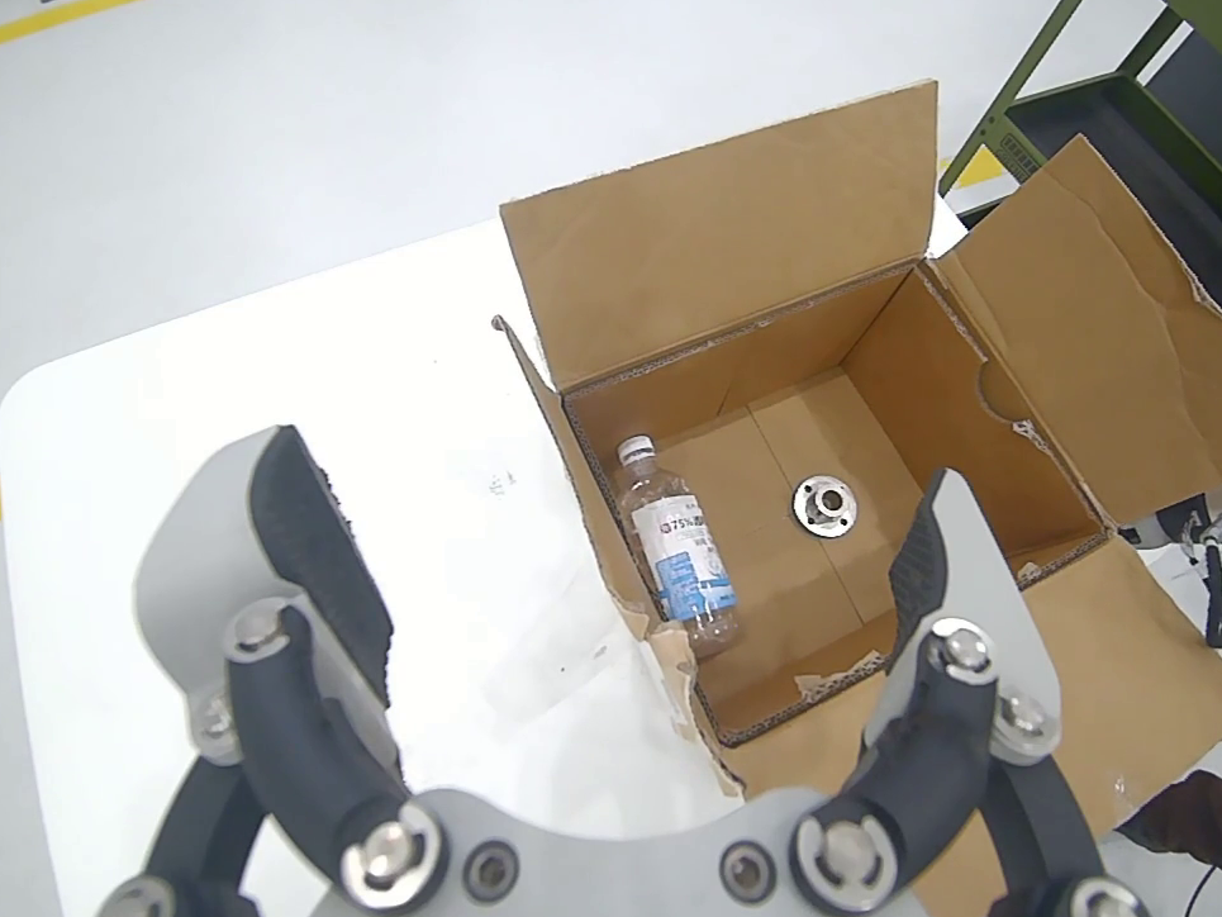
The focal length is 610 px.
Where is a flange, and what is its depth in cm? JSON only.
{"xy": [823, 508], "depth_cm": 53.5}
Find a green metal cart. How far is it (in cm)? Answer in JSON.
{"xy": [1220, 4], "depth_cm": 64.8}
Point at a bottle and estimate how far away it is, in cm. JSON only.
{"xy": [680, 559], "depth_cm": 45.0}
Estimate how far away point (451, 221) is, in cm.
137.6
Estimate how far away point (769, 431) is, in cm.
56.7
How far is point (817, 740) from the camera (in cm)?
32.5
